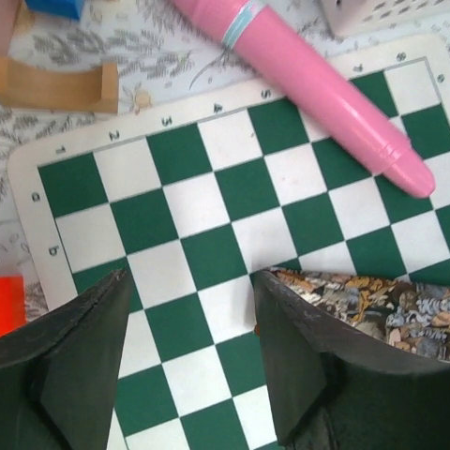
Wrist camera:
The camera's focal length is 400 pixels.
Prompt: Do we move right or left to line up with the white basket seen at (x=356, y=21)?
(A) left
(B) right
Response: B

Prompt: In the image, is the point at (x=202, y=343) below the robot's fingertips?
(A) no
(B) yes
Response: B

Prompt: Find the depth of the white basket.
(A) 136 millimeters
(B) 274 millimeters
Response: B

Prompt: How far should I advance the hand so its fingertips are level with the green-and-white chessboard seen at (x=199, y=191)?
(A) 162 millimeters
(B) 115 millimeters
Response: B

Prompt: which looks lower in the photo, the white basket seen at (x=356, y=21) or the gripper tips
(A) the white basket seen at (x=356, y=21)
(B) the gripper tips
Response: B

